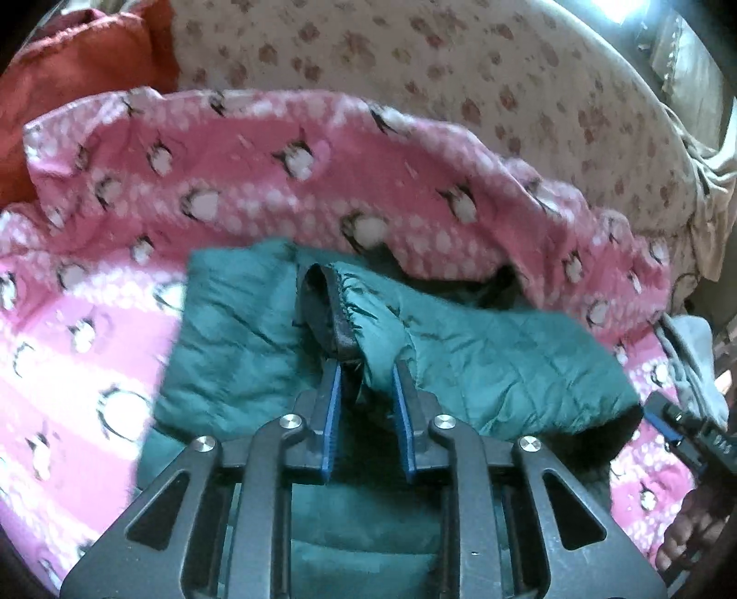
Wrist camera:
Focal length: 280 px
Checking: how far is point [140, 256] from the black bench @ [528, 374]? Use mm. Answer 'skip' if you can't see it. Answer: skip
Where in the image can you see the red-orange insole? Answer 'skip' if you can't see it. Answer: skip
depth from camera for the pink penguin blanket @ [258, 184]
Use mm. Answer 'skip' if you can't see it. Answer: 272 mm
